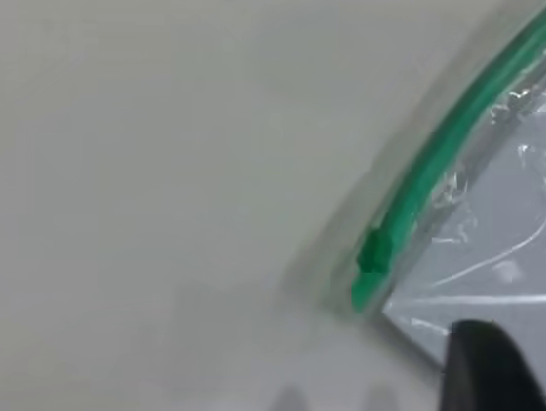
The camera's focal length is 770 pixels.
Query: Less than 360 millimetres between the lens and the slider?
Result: Yes
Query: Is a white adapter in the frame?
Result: No
